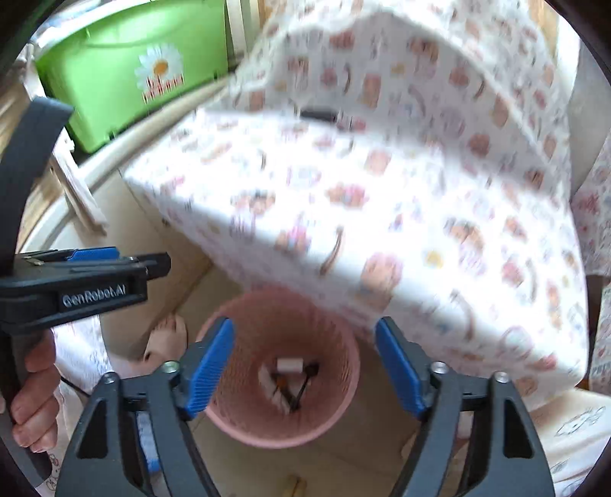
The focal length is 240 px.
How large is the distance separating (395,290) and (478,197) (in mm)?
142

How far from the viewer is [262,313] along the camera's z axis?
397 millimetres

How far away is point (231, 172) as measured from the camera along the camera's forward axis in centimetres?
20.0

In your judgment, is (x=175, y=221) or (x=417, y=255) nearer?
(x=417, y=255)

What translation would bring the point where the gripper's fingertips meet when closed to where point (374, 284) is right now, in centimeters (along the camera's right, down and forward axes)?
(3.9, -2.1, 0.2)

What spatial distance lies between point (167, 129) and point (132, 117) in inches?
3.31

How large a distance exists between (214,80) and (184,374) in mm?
600

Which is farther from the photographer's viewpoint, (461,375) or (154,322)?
(154,322)

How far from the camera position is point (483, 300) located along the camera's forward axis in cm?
11.7

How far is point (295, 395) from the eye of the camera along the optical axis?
44.1 centimetres

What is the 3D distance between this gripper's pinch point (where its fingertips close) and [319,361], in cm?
39.6

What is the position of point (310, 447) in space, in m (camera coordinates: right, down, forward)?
(0.011, 0.403, 0.381)

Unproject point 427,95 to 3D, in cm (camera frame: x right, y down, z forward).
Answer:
(14.1, -18.7, 19.7)

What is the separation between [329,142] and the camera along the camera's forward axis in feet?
0.729

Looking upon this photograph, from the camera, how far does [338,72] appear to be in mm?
226

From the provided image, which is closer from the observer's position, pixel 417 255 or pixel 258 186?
pixel 417 255

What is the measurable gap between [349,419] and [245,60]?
75.9cm

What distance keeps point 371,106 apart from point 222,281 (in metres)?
0.548

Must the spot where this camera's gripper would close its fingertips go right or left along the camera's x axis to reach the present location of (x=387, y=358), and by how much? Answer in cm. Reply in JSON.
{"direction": "right", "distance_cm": 3.5}

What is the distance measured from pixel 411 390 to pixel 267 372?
1.537 feet

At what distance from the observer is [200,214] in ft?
0.580

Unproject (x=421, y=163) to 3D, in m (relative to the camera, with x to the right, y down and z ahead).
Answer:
(0.113, -0.091, 0.195)

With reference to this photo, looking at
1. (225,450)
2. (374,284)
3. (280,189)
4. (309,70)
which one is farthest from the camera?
(225,450)

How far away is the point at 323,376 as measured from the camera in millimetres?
454

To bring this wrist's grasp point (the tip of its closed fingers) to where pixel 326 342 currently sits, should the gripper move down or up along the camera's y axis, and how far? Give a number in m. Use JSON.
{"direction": "down", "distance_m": 0.117}

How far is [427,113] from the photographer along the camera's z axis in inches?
8.27

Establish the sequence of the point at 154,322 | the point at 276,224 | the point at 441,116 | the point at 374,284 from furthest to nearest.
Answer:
1. the point at 154,322
2. the point at 441,116
3. the point at 276,224
4. the point at 374,284
